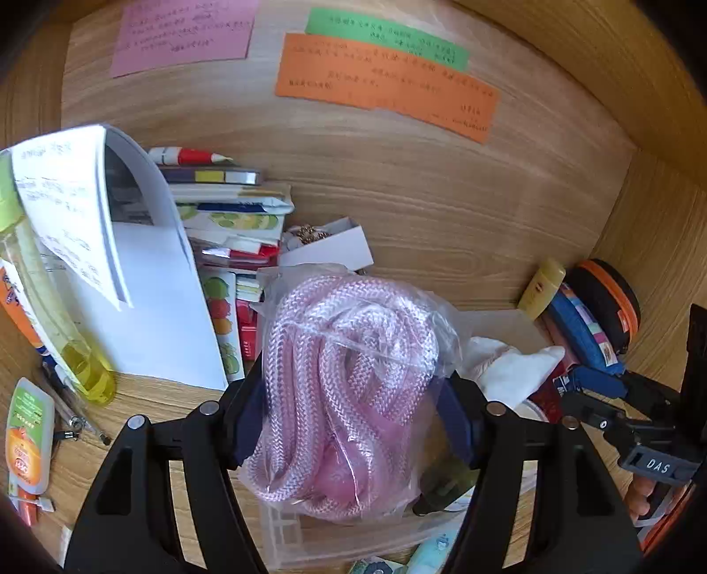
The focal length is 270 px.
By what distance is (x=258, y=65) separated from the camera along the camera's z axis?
159 millimetres

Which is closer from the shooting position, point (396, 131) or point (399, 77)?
point (399, 77)

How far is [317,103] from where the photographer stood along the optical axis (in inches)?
7.58

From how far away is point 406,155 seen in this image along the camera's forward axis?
9.19 inches

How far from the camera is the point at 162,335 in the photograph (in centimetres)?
15.8

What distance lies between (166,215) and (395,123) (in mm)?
204

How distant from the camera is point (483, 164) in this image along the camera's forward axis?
0.246m

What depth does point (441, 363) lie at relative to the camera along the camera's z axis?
0.317 ft

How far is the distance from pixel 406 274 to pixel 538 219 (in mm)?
205

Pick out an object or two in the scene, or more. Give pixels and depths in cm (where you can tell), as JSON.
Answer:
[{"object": "white sheet", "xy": [146, 309], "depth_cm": 14.2}, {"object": "yellow spray bottle", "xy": [53, 309]}]

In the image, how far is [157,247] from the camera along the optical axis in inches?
4.38

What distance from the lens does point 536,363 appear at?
171 millimetres

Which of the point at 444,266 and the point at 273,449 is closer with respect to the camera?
the point at 273,449

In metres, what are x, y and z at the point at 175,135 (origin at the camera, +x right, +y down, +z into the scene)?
(-0.162, -0.138, 0.180)

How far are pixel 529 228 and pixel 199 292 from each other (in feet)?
1.237

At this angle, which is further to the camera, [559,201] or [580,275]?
[580,275]

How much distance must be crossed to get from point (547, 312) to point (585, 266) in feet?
0.351

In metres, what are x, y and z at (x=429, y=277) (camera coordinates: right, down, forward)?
(0.095, -0.010, 0.331)
